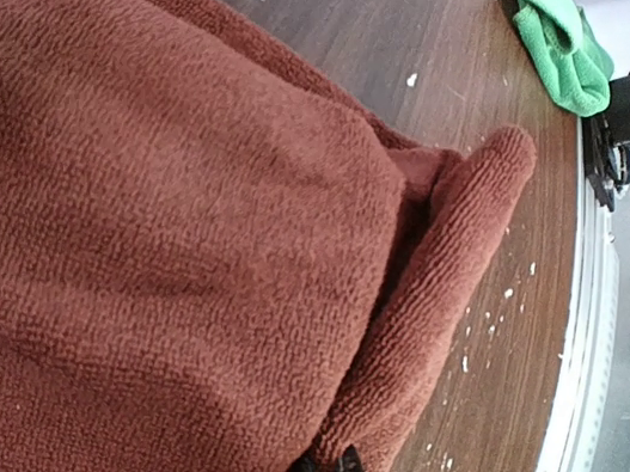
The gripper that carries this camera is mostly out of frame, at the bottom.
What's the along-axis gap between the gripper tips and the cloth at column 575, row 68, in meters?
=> Roughly 0.216 m ahead of the tips.
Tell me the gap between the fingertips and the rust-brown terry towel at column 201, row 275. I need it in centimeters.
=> 5.9 cm.
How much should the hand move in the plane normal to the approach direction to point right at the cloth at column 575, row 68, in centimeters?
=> Go 19.2 cm to the right and 11.6 cm up.
